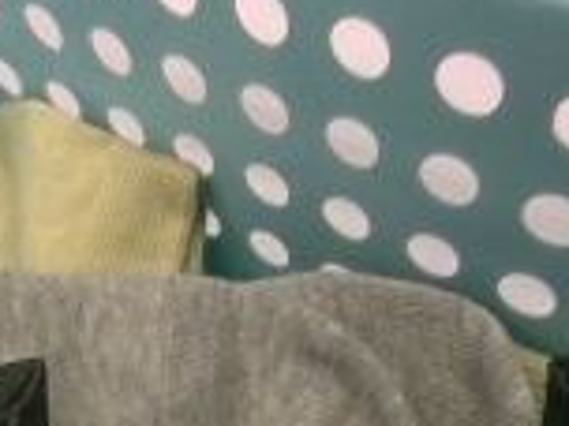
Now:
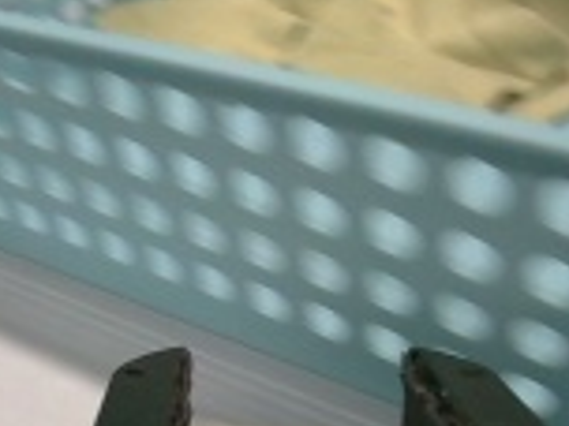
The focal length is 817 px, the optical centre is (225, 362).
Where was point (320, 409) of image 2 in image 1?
out of view
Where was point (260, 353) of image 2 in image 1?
out of view
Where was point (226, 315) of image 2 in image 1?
out of view
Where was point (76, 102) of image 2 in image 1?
out of view
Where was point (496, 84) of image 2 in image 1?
out of view
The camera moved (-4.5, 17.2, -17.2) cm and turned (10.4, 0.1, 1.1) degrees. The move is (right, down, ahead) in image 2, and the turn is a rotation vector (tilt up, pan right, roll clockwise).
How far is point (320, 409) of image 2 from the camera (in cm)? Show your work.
Same point in image 1: out of view, so can't triangulate
Depth by eye ≈ 19.2 cm
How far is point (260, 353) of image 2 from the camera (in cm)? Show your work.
Same point in image 1: out of view, so can't triangulate
Depth by eye ≈ 20.5 cm
